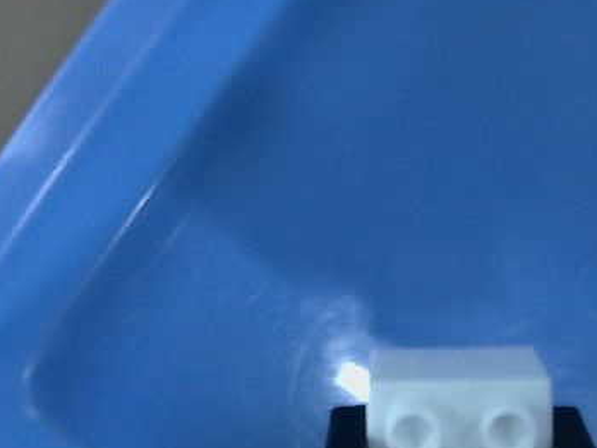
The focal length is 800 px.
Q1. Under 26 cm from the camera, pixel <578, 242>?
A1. Yes

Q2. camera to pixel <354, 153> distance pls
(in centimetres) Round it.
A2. Maybe 20 cm.

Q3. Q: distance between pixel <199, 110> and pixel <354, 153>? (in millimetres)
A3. Just about 39 mm.

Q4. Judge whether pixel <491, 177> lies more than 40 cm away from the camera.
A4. No

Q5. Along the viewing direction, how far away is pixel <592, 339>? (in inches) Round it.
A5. Somewhere near 8 in.

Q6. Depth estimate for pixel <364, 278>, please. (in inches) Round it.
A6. I'd estimate 8 in.

